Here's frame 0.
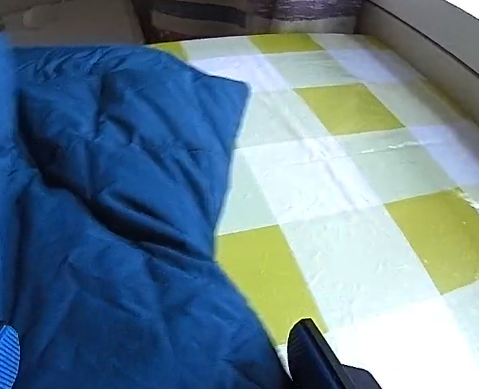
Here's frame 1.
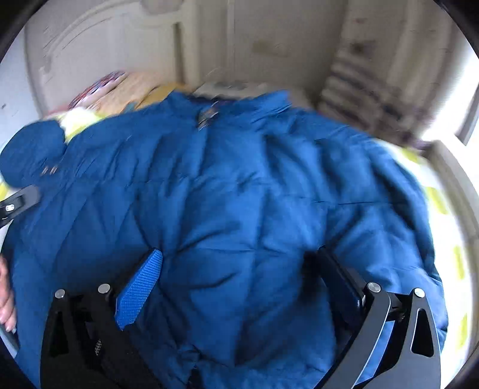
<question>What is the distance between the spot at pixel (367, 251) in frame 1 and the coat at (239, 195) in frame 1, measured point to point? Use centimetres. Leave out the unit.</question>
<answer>9.4</answer>
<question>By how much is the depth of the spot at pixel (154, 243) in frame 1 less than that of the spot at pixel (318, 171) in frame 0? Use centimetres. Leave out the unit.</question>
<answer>11.2</answer>
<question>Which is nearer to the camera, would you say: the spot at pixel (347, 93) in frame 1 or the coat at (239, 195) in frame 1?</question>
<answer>coat at (239, 195) in frame 1</answer>
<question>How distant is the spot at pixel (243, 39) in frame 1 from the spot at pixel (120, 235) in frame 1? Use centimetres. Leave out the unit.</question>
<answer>92.8</answer>
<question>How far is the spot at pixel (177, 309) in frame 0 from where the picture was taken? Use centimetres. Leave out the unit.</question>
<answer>11.3</answer>
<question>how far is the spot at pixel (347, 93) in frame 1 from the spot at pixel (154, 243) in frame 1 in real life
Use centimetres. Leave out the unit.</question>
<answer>70.4</answer>
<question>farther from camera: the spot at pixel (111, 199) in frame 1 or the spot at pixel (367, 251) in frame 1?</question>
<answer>spot at pixel (111, 199) in frame 1</answer>
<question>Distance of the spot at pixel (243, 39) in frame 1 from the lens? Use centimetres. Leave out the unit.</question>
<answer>62.4</answer>
